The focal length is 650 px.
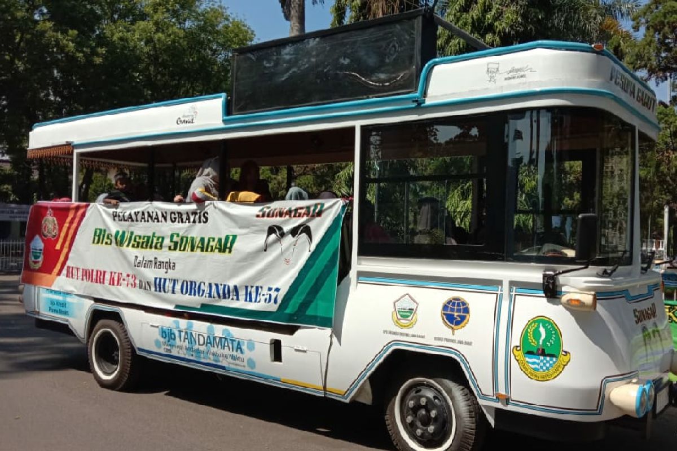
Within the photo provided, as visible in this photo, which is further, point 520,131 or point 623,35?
point 623,35

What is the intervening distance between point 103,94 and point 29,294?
1683 centimetres

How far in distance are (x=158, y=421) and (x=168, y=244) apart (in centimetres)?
169

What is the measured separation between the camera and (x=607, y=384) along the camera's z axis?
13.0 feet

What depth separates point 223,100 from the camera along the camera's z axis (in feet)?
20.1

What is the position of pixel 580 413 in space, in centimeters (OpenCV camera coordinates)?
(147, 115, 393)

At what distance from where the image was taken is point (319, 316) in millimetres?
5133

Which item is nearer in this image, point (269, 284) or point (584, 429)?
point (584, 429)

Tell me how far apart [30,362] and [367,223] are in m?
5.54

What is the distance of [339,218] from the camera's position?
5098 mm

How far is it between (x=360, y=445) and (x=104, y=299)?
3.43m

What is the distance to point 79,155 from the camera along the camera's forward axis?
7875 mm

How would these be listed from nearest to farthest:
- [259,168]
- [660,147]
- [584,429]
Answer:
[584,429] → [259,168] → [660,147]

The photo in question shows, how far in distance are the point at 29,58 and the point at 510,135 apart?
21.2m

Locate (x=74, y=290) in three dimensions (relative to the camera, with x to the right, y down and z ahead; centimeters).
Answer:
(-302, 74, 740)

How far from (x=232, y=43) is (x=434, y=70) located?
25.3 m

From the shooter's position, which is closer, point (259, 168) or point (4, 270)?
point (259, 168)

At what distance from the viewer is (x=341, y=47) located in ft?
17.5

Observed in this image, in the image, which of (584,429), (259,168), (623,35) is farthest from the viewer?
(623,35)

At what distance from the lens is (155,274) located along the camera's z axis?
256 inches

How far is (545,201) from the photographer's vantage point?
13.7ft

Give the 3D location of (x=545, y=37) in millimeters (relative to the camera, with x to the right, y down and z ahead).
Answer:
(4703, -4279, 14688)

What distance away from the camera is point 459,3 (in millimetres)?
14055
